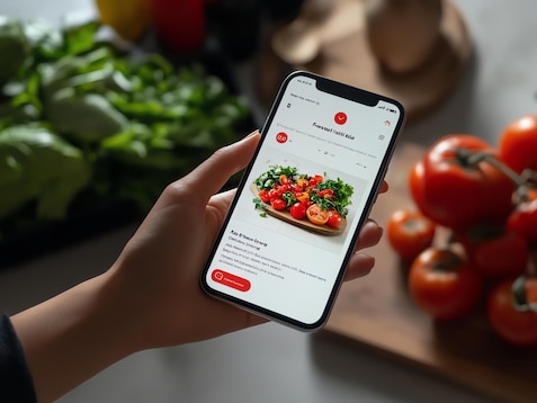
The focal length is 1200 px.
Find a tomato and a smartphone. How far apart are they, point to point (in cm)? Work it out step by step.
Tomato: at (461, 184), depth ≈ 81.2 cm
Smartphone: at (304, 199), depth ≈ 71.3 cm
Difference in the image plane ≈ 10.7 cm
Depth difference = 81.2 − 71.3 = 9.9 cm
Distance = √(difference in the image plane² + depth difference²) = √(10.7² + 9.9²) = 14.6 cm
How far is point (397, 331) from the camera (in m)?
0.809
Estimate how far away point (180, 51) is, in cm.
94.8
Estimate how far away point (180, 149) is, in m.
0.846
